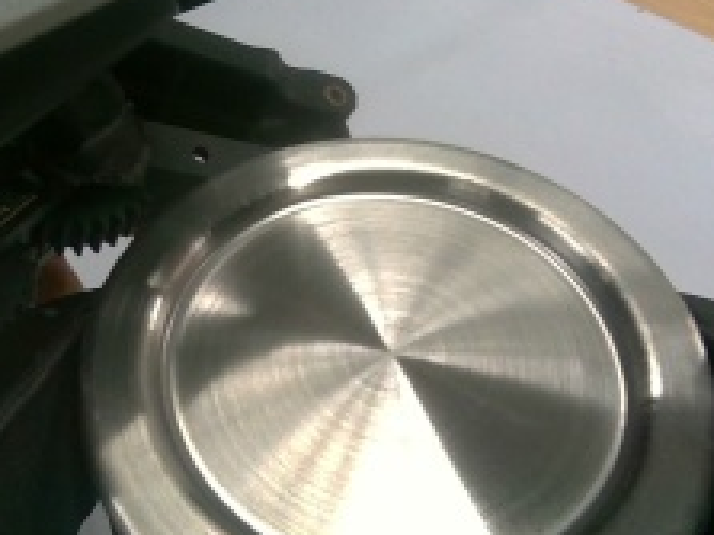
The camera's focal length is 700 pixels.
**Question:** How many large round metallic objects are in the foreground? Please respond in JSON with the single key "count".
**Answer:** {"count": 1}

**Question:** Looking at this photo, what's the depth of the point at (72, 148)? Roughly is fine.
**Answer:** 100 millimeters

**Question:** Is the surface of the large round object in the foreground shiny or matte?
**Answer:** Shiny, with bright reflections

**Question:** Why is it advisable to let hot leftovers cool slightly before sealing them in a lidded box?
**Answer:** Letting them cool slightly allows steam to escape, which reduces condensation inside the box.

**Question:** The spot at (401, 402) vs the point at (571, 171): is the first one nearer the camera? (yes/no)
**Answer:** yes

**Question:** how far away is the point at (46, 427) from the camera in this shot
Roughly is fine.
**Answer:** 68 millimeters

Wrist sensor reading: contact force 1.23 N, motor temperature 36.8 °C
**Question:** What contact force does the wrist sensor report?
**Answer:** The wrist sensor reports a contact force of 1.23 N.

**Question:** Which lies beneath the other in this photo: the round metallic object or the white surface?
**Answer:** The white surface lies beneath the round metallic object.

